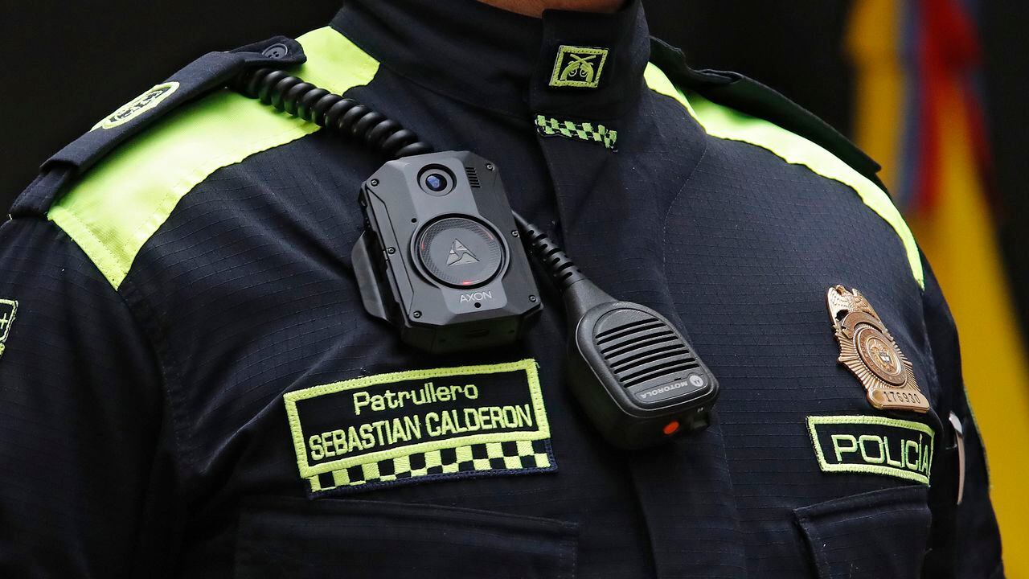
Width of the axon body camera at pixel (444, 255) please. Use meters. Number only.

0.080

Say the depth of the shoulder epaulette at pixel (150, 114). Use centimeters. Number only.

94.8

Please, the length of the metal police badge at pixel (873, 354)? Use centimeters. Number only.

7.8

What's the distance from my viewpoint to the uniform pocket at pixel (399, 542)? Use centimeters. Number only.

88.0

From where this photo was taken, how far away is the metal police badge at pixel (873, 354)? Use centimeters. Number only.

99.3

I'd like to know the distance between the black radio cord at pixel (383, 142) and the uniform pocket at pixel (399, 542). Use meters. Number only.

0.204

